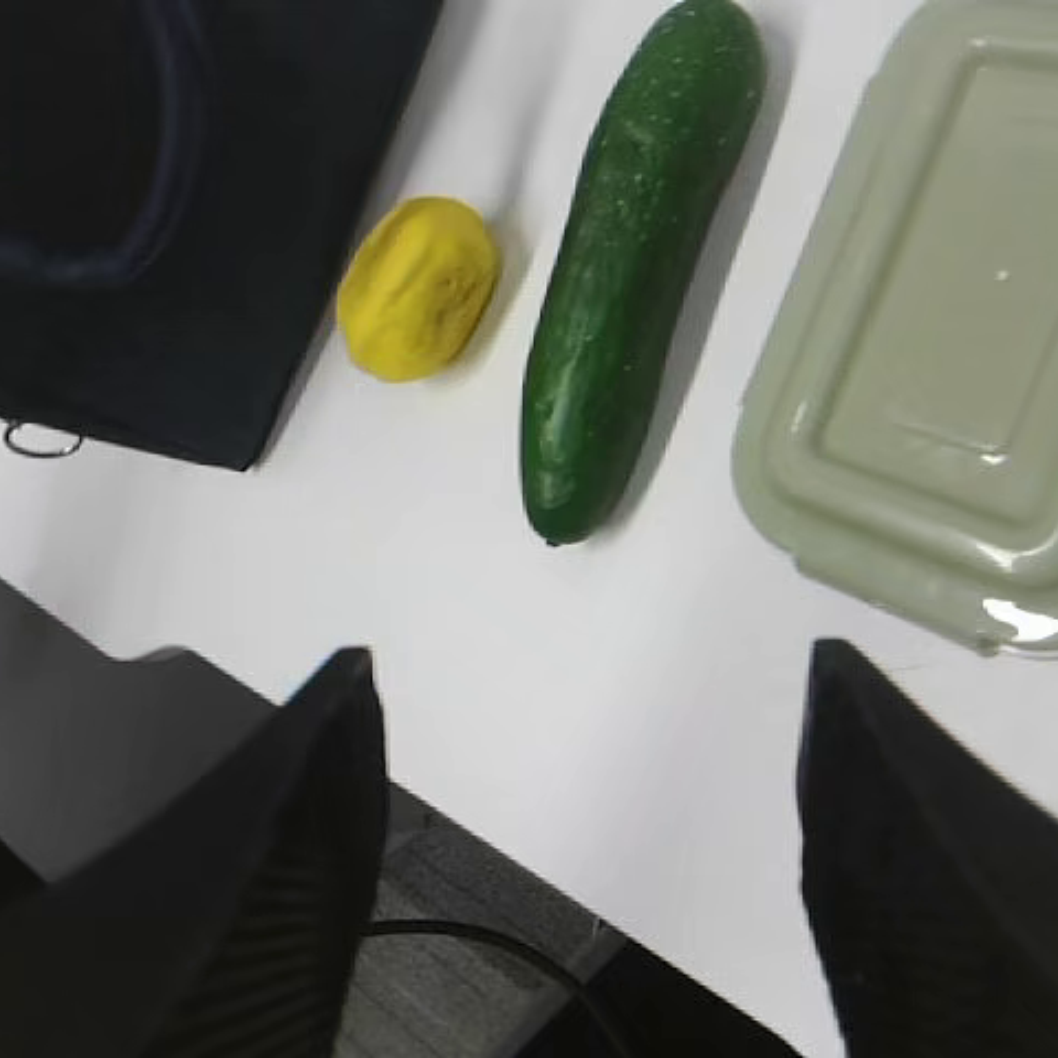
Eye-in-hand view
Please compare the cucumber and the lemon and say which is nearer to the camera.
cucumber

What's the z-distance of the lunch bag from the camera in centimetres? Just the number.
33.6

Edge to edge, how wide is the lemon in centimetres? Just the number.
5.0

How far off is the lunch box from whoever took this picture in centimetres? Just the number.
22.9

